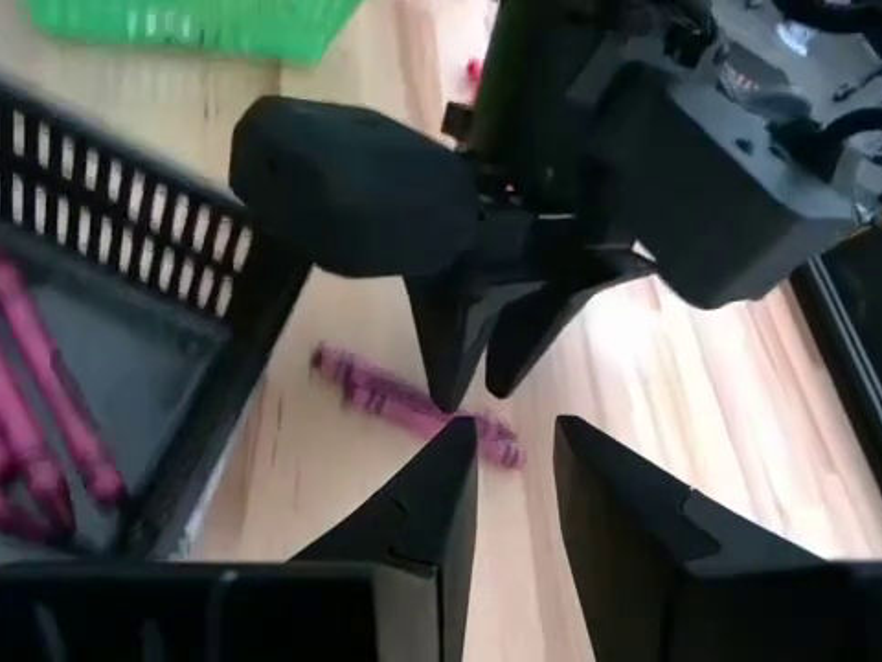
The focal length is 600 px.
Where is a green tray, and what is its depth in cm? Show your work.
Location: (254, 28)
Edges: (50, 32), (339, 32)
Size in pixels = 339 - 50 = 289 px
Actual size: about 12.3 cm
Depth = focal length * actual size / size in pixels = 600 * 12.3 / 289 = 25.5 cm
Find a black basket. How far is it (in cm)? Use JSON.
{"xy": [4, 177], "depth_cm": 18.4}
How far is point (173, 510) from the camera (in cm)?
13.4
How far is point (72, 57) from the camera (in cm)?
24.2
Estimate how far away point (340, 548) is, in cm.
6.0
